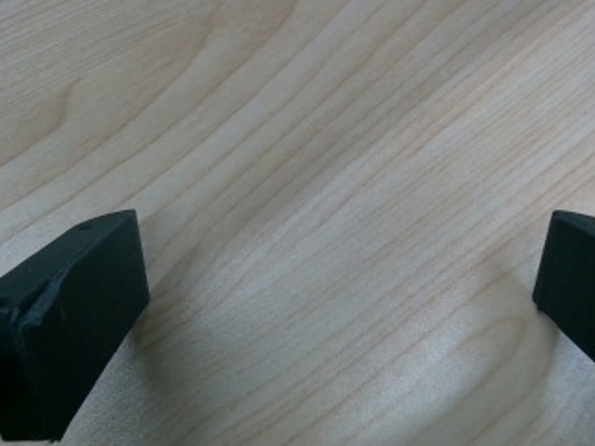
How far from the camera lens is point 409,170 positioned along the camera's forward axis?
0.106 metres

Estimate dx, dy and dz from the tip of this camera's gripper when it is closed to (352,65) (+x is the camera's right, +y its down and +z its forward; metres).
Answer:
(0.004, -0.055, 0.009)

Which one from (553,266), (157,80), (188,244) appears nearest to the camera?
(553,266)

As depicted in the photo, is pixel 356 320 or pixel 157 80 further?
pixel 157 80

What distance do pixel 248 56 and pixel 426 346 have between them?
97 millimetres

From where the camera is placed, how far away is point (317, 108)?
115mm

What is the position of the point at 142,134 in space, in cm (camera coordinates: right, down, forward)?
(-4.3, -2.5, 11.3)

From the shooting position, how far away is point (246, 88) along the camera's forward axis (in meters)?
0.119

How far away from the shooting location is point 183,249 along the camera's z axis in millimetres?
99

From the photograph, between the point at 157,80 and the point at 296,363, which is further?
the point at 157,80

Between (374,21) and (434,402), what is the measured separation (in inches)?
4.45

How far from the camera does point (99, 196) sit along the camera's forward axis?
106mm

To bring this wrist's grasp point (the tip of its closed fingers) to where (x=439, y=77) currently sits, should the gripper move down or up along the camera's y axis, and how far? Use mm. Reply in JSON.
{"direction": "up", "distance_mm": 51}

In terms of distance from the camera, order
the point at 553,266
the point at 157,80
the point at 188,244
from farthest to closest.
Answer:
the point at 157,80, the point at 188,244, the point at 553,266

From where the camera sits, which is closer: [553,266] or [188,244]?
[553,266]

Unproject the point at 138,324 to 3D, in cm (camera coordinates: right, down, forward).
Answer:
(-3.6, 2.3, 9.2)

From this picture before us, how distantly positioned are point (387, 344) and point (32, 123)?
4.48 inches

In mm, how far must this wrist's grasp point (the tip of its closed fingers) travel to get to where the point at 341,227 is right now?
15

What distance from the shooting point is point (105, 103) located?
0.388 feet

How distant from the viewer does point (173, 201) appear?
104 mm

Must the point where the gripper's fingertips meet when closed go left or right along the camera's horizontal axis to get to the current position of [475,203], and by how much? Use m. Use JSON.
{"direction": "right", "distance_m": 0.033}

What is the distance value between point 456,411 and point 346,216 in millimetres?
49

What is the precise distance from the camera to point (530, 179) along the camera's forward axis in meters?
0.104

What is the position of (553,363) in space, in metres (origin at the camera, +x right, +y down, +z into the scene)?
(0.056, 0.030, 0.086)

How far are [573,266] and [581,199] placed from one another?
0.037m

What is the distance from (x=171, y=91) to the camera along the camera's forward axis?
0.119 m
